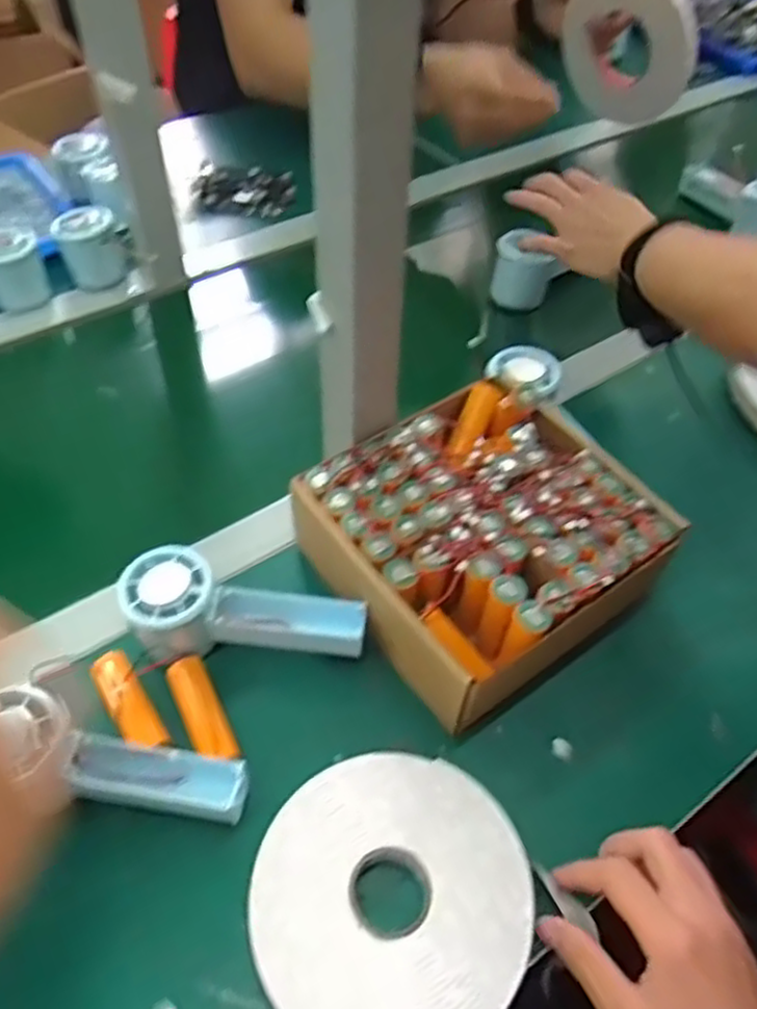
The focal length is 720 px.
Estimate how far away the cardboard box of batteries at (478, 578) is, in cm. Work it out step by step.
Edges: (390, 663), (631, 472)
Real size: about 21.0 cm
Apparent size = sqrt((631 - 390)^2 + (663 - 472)^2) = 308 px
Depth = focal length * real size / apparent size = 720 * 21.0 / 308 = 49.1 cm
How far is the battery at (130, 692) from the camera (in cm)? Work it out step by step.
Edges: (104, 653), (154, 746)
Real size: about 6.4 cm
Apparent size = sqrt((154 - 104)^2 + (746 - 653)^2) = 106 px
Depth = focal length * real size / apparent size = 720 * 6.4 / 106 = 43.5 cm
